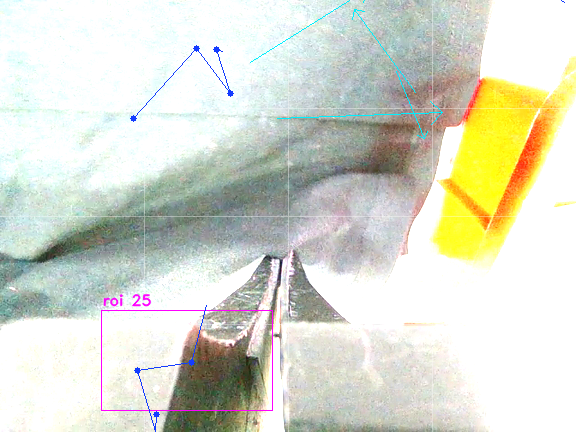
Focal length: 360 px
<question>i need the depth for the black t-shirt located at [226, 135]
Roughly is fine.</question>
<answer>It's 174 mm away.</answer>
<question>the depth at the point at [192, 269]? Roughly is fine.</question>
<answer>The camera is 194 mm from the point at [192, 269].</answer>
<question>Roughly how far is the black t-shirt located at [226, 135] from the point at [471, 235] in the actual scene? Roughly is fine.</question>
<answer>Roughly 134 mm.</answer>
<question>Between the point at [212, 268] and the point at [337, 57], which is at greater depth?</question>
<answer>Looks like the point at [212, 268].</answer>
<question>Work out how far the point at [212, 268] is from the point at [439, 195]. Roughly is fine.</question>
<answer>Around 143 mm, point to point.</answer>
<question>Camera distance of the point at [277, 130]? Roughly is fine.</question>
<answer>It's 178 mm away.</answer>
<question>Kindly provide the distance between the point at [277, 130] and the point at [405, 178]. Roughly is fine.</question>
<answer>My estimate is 78 mm.</answer>
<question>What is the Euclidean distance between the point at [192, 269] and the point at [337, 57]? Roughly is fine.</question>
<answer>About 132 mm.</answer>
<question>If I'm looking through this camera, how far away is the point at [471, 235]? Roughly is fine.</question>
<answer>Estimated at 181 mm.</answer>
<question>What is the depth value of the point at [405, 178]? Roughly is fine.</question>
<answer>Roughly 201 mm.</answer>
